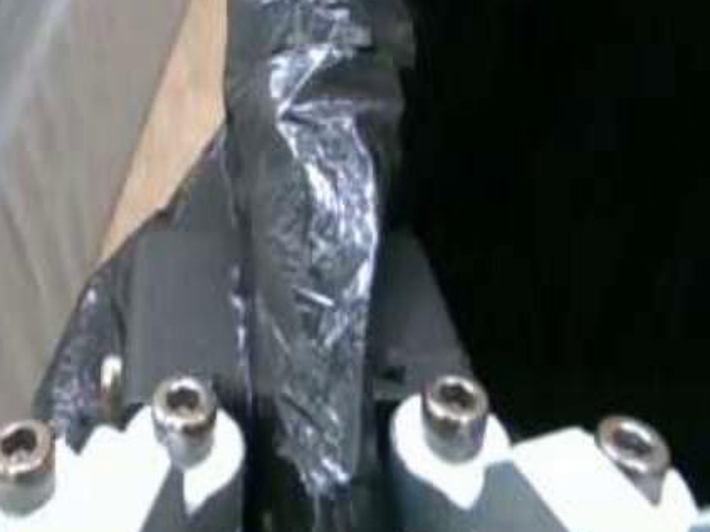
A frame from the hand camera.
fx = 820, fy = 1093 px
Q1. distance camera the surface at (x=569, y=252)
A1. Close to 8.9 inches.

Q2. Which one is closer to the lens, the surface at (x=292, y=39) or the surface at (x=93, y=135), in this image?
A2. The surface at (x=292, y=39) is in front.

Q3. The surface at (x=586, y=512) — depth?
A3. It's about 3.2 inches away.

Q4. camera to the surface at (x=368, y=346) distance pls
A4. Roughly 3.9 inches from the viewpoint.

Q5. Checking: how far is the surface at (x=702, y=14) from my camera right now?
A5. It's roughly 7.8 inches from the lens.

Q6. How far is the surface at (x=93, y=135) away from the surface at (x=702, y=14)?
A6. They're about 19.7 inches apart.

